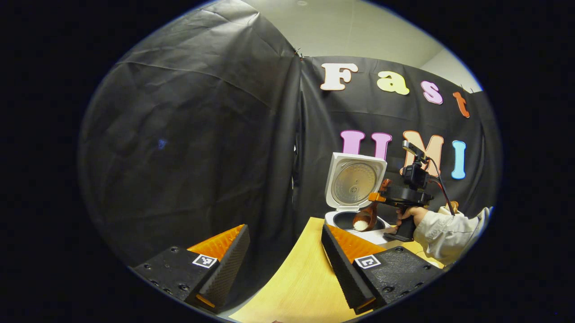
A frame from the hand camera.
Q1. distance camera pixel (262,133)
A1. 56.8 cm

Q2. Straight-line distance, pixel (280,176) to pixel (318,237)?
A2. 41.2 cm

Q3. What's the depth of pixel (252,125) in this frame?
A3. 48.7 cm

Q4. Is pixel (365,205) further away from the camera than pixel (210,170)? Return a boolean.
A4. true

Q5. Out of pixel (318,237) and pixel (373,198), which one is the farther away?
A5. pixel (318,237)

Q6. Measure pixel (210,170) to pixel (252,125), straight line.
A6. 24.0 cm

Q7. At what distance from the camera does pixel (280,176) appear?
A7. 78.4 cm

